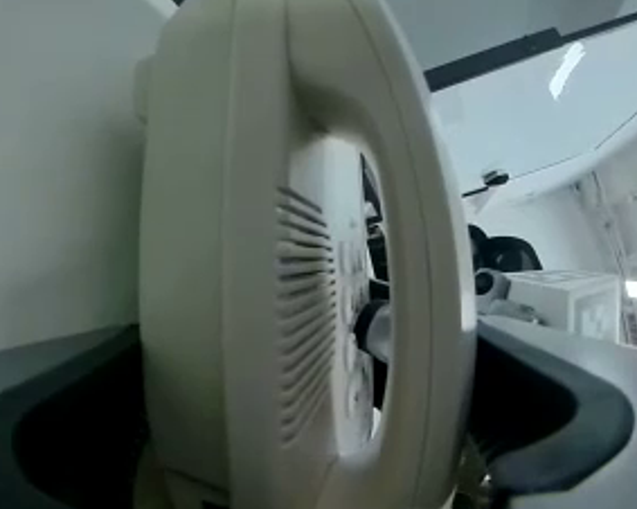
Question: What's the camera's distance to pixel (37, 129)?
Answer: 8.3 cm.

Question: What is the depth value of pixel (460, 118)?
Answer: 62.4 cm.

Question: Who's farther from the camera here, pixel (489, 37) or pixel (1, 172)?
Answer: Pixel (489, 37).

